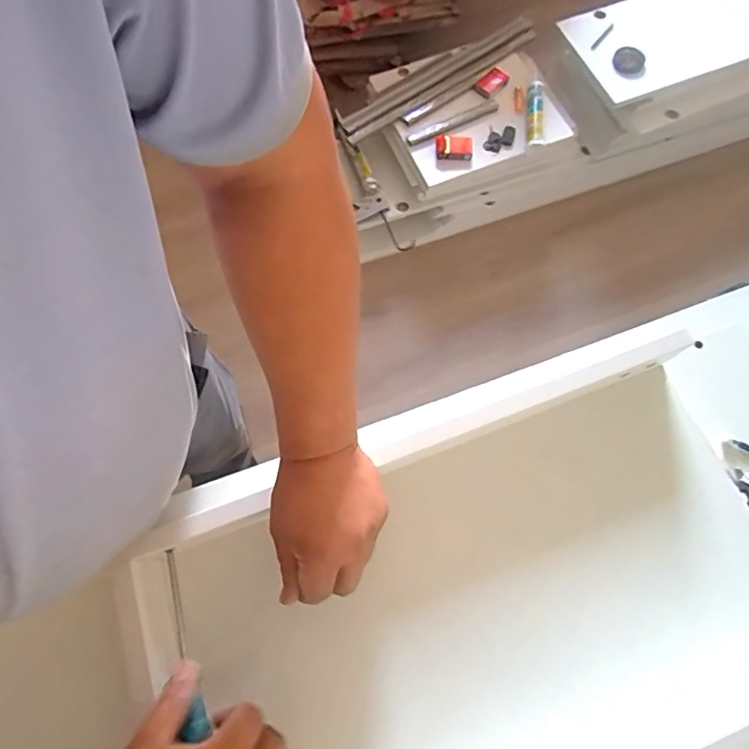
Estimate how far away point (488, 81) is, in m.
1.420
